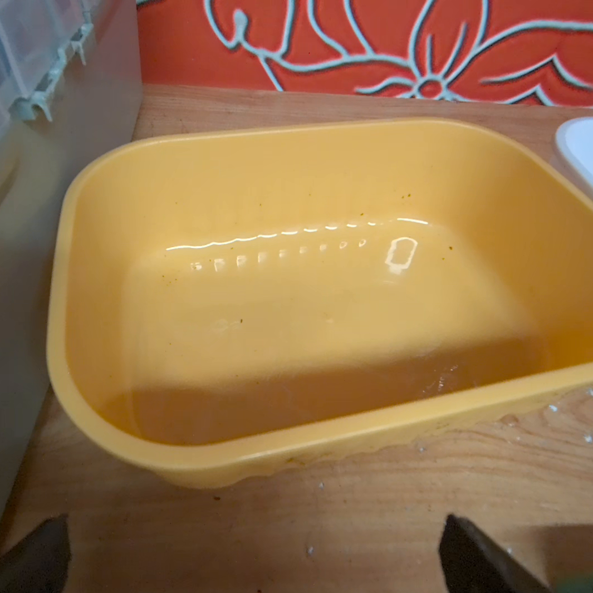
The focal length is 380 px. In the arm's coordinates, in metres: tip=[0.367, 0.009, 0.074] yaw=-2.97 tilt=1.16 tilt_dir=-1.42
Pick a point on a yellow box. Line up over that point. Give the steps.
Yellow box: at (317, 299)
Going straight down, the gripper lands at: (244, 574)
Offset right in the picture ≈ 0.043 m
Offset up in the picture ≈ 0.130 m
Picture right, in the arm's axes = (cos(yaw), sin(yaw)) = (cos(-2.97), sin(-2.97)) = (-0.985, -0.171)
Picture up, in the arm's axes = (-sin(yaw), cos(yaw)) = (0.171, -0.985)
Move = offset right · picture right + offset up · picture up = 0.043 · (-0.985, -0.171) + 0.130 · (0.171, -0.985) = (-0.020, -0.135) m
New position = tip + move = (0.367, 0.009) + (-0.020, -0.135) = (0.347, -0.126) m
Length of the move = √((-0.020)² + (-0.135)²) = 0.136 m
Lined up already (within 0.02 m)? 0.136 ≥ 0.02, so no
